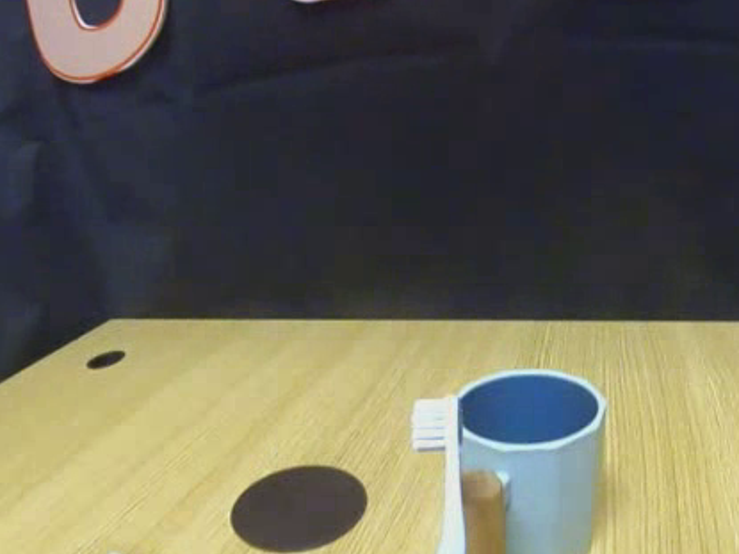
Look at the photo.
The z-distance from the camera to point (463, 54) is 46.3 cm.
Along the camera's viewing axis, point (38, 164) is 74.2 cm out.
The camera sees point (59, 102) at a depth of 66.1 cm.
Straight-line distance, point (463, 54) to point (504, 391): 33.9 cm.
The estimated depth of point (86, 528) from the camera is 34.3 cm.
The front-to-back separation from point (504, 391) back to point (488, 291) is 29.6 cm.
The camera is separated from point (700, 444) by 32.2 cm.
Going straight from point (38, 164) to point (59, 102) covers 13.3 cm.
